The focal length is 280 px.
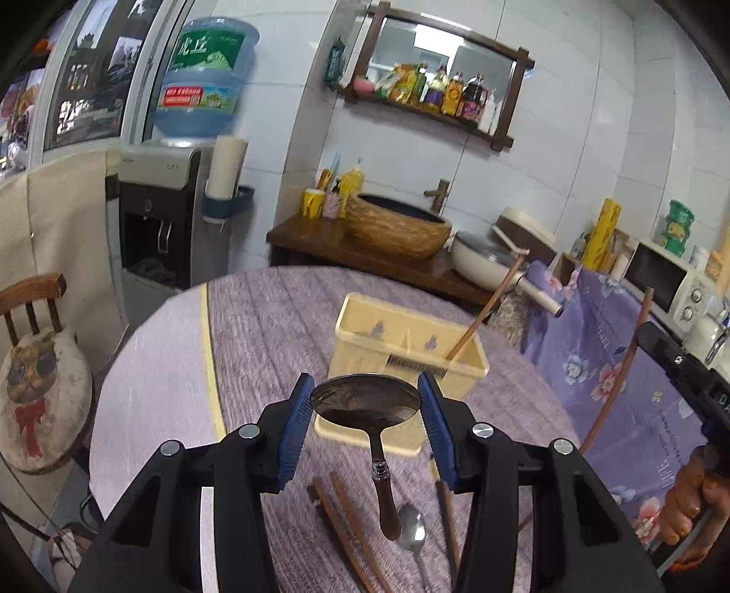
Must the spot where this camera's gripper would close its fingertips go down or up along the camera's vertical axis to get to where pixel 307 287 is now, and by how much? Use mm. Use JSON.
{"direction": "up", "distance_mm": 74}

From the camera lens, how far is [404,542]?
20.0cm

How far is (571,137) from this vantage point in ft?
2.928

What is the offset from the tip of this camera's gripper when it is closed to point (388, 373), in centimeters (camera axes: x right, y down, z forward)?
(2.0, 2.4, 10.9)

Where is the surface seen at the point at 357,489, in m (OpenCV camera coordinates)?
(-0.009, 0.194, 0.252)

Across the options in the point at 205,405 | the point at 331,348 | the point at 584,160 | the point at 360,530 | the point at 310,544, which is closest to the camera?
the point at 310,544

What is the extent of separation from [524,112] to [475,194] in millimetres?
497

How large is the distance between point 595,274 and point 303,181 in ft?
4.282

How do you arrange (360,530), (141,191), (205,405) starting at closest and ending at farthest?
(360,530)
(205,405)
(141,191)

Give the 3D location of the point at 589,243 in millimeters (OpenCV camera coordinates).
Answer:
(1053, -297, 982)

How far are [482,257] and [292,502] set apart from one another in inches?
31.80

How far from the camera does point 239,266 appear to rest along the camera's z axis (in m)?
0.957

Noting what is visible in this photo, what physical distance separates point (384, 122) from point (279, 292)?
3.046 feet

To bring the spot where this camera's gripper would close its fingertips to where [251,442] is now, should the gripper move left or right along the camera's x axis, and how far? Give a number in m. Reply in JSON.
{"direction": "left", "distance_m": 0.033}

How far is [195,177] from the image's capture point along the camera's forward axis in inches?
22.15

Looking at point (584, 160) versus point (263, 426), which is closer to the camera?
point (263, 426)

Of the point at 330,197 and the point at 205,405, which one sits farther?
the point at 330,197

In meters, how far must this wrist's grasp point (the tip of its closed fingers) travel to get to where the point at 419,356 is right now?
0.105

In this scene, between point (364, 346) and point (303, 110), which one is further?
point (303, 110)

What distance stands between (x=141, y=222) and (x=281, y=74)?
2.070ft

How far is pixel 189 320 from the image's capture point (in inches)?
15.06

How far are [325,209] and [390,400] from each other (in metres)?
1.082

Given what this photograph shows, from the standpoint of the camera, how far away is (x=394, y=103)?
2.950ft

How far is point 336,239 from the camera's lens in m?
0.910

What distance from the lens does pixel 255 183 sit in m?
0.805

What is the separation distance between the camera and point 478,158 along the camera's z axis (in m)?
1.042

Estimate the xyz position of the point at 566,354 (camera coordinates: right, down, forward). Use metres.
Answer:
(0.786, 0.187, 0.882)
